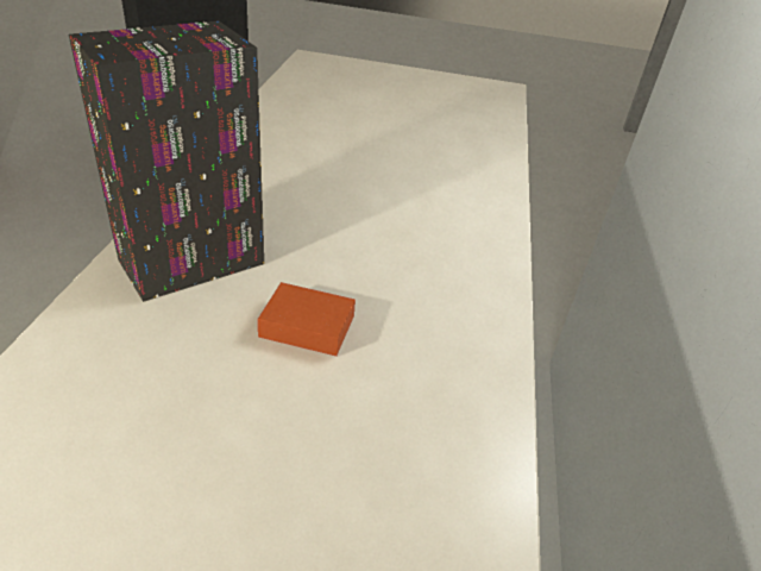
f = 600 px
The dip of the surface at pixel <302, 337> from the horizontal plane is 89 deg.
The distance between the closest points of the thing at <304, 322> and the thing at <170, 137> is 6.8 cm.
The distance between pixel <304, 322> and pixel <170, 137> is 22.0 cm.
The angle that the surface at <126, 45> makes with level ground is 0 deg.
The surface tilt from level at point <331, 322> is 0 deg.
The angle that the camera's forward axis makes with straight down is 52 deg.
